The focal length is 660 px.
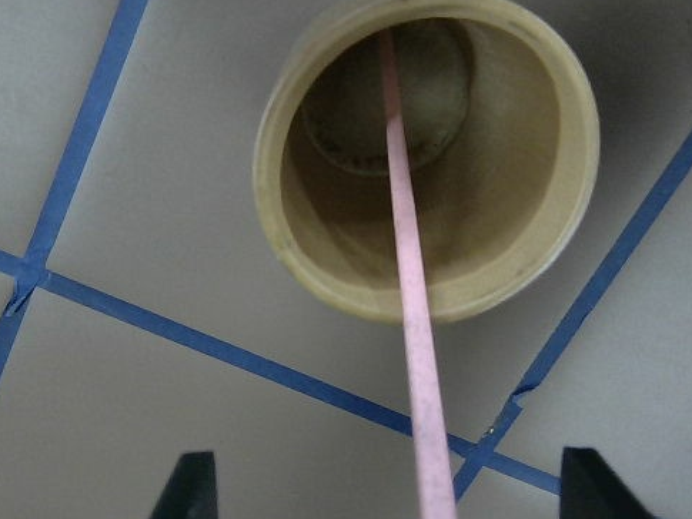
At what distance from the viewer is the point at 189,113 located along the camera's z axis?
0.892 ft

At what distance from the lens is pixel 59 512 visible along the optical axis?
0.349m

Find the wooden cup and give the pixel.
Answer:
(427, 170)

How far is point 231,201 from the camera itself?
0.287 meters

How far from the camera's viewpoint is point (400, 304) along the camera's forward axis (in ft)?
0.576

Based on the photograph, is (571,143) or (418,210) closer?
(571,143)

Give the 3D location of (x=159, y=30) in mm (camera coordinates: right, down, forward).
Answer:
(-75, -91, 259)

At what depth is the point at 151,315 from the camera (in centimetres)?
30.7

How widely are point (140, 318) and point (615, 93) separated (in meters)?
0.233

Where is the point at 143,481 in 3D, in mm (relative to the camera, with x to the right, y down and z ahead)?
(-104, 114, 343)

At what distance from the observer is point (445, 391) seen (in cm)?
32.8

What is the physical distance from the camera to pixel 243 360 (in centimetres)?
31.8

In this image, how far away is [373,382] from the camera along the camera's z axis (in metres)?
0.325

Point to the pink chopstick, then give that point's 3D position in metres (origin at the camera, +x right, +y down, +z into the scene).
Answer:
(410, 265), at (0.017, 0.002, 0.171)

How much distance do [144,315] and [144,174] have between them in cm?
6.8

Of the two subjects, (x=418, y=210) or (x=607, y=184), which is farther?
(x=607, y=184)

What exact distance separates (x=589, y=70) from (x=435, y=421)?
0.188 meters

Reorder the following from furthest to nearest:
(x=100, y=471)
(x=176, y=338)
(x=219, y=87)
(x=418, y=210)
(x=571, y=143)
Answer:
1. (x=100, y=471)
2. (x=176, y=338)
3. (x=219, y=87)
4. (x=418, y=210)
5. (x=571, y=143)

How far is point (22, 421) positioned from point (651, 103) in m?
0.327
